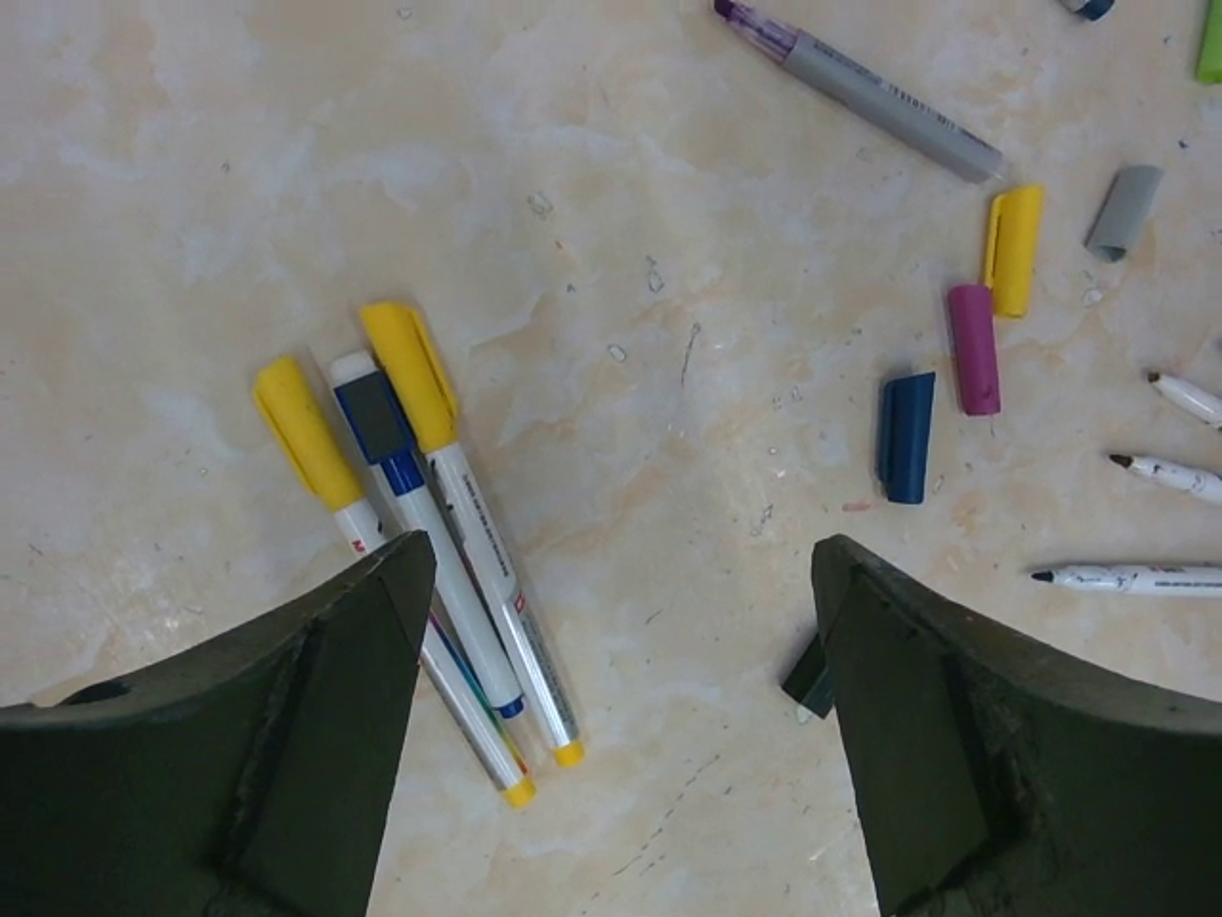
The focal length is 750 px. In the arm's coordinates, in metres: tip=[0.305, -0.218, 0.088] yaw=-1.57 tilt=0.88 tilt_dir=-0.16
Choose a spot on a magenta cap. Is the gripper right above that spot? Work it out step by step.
Magenta cap: pixel (969, 300)
Going straight down, the gripper lands at: (582, 524)
Offset right in the picture: about 0.121 m
Offset up in the picture: about 0.069 m
Picture right, in the arm's axes = (cos(yaw), sin(yaw)) = (cos(-1.57), sin(-1.57)) = (0.001, -1.000)
Picture up, in the arm's axes = (-sin(yaw), cos(yaw)) = (1.000, 0.001)
Move = offset right * picture right + offset up * picture up = 0.121 * (0.001, -1.000) + 0.069 * (1.000, 0.001) = (0.069, -0.121) m
Goal = tip + move = (0.305, -0.218) + (0.069, -0.121) = (0.374, -0.339) m
Length of the move = sqrt(0.069^2 + (-0.121)^2) = 0.139 m
Lined up (within 0.02 m)? 0.139 >= 0.02, so no
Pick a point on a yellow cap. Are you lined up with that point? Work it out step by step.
Yellow cap: pixel (287, 402)
Going straight down, the gripper lands at: (582, 524)
Offset right in the picture: about -0.078 m
Offset up in the picture: about 0.034 m
Picture right, in the arm's axes = (cos(yaw), sin(yaw)) = (cos(-1.57), sin(-1.57)) = (0.001, -1.000)
Picture up, in the arm's axes = (-sin(yaw), cos(yaw)) = (1.000, 0.001)
Move = offset right * picture right + offset up * picture up = -0.078 * (0.001, -1.000) + 0.034 * (1.000, 0.001) = (0.034, 0.078) m
Goal = tip + move = (0.305, -0.218) + (0.034, 0.078) = (0.339, -0.140) m
Length of the move = sqrt(0.034^2 + 0.078^2) = 0.085 m
Lined up (within 0.02 m)? 0.085 >= 0.02, so no
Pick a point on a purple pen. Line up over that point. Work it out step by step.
Purple pen: pixel (795, 48)
Going straight down, the gripper lands at: (582, 524)
Offset right in the picture: about 0.061 m
Offset up in the picture: about 0.139 m
Picture right, in the arm's axes = (cos(yaw), sin(yaw)) = (cos(-1.57), sin(-1.57)) = (0.001, -1.000)
Picture up, in the arm's axes = (-sin(yaw), cos(yaw)) = (1.000, 0.001)
Move = offset right * picture right + offset up * picture up = 0.061 * (0.001, -1.000) + 0.139 * (1.000, 0.001) = (0.139, -0.061) m
Goal = tip + move = (0.305, -0.218) + (0.139, -0.061) = (0.444, -0.279) m
Length of the move = sqrt(0.139^2 + (-0.061)^2) = 0.152 m
Lined up already (within 0.02 m)? 0.152 >= 0.02, so no
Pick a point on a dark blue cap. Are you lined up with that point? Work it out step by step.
Dark blue cap: pixel (905, 421)
Going straight down, the gripper lands at: (582, 524)
Offset right in the picture: about 0.100 m
Offset up in the picture: about 0.031 m
Picture right, in the arm's axes = (cos(yaw), sin(yaw)) = (cos(-1.57), sin(-1.57)) = (0.001, -1.000)
Picture up, in the arm's axes = (-sin(yaw), cos(yaw)) = (1.000, 0.001)
Move = offset right * picture right + offset up * picture up = 0.100 * (0.001, -1.000) + 0.031 * (1.000, 0.001) = (0.031, -0.100) m
Goal = tip + move = (0.305, -0.218) + (0.031, -0.100) = (0.336, -0.318) m
Length of the move = sqrt(0.031^2 + (-0.100)^2) = 0.105 m
Lined up (within 0.02 m)? 0.105 >= 0.02, so no
